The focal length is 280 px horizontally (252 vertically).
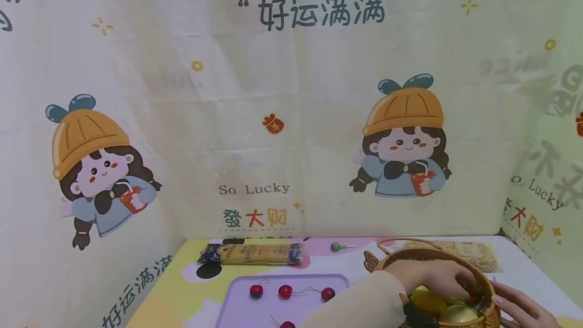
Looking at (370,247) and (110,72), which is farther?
(370,247)

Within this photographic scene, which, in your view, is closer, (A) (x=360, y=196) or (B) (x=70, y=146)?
(B) (x=70, y=146)

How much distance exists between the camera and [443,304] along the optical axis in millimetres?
551

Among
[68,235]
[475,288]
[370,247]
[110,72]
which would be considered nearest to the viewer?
[475,288]

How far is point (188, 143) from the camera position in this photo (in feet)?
2.605

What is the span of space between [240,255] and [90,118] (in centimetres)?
52.2

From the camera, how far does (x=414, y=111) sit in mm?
701

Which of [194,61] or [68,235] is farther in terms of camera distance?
[194,61]

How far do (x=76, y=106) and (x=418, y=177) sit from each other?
856 mm

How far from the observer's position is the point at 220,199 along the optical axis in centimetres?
85.6

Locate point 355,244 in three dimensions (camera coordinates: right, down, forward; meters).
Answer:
(0.192, 0.267, 0.812)

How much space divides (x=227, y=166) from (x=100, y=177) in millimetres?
308

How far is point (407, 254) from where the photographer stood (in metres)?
0.572

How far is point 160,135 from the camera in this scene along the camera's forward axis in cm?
77.8

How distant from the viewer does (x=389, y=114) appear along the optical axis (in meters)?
0.719

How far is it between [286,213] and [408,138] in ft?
1.400

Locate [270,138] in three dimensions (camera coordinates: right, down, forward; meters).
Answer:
(-0.057, -0.080, 0.787)

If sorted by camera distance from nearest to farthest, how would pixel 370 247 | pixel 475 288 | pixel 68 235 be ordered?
1. pixel 475 288
2. pixel 68 235
3. pixel 370 247

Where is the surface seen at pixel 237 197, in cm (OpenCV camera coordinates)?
(-16.3, 11.5, 85.1)

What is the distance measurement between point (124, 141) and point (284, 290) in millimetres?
590

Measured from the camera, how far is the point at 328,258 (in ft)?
2.498

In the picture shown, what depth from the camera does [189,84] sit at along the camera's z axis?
730 millimetres

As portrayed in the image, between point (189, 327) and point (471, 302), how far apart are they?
1.953ft
